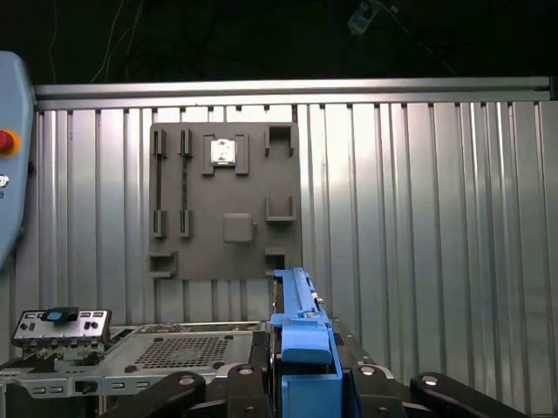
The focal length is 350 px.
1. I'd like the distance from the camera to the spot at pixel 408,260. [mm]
491
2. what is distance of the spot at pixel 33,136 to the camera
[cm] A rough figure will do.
47
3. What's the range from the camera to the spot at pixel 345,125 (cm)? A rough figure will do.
50
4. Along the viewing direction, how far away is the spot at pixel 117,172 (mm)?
483
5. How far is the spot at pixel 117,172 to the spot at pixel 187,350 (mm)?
268
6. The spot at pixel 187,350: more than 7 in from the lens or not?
yes
